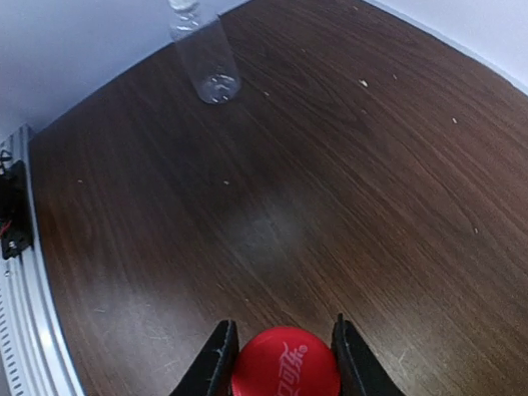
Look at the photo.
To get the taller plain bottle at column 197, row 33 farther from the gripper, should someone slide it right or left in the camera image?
left
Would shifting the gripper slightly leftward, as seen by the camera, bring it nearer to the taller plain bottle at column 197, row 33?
yes
